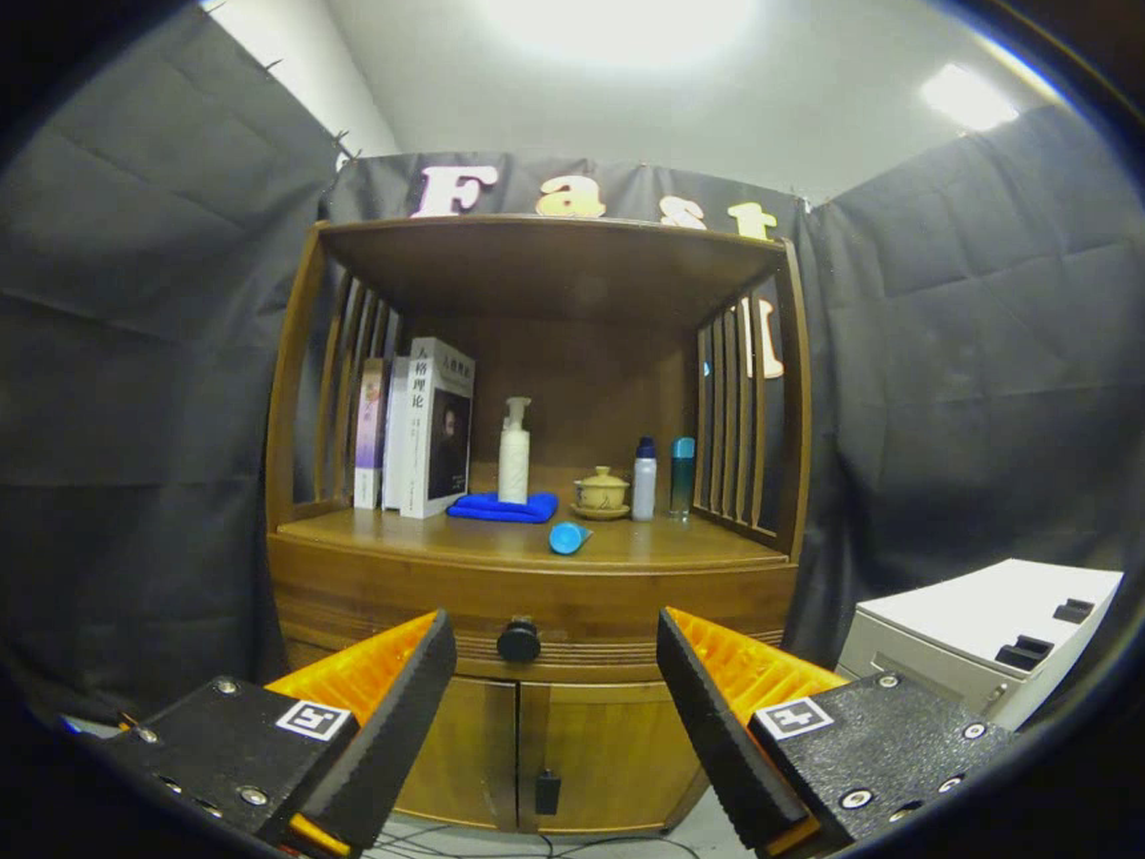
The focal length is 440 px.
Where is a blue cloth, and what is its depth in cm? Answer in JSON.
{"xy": [474, 505], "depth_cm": 59.0}
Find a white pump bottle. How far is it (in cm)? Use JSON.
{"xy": [517, 438], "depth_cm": 64.4}
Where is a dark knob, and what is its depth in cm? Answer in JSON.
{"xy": [517, 645], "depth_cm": 32.7}
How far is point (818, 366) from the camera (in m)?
1.192
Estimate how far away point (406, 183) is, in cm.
114.8
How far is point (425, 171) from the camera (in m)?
1.150
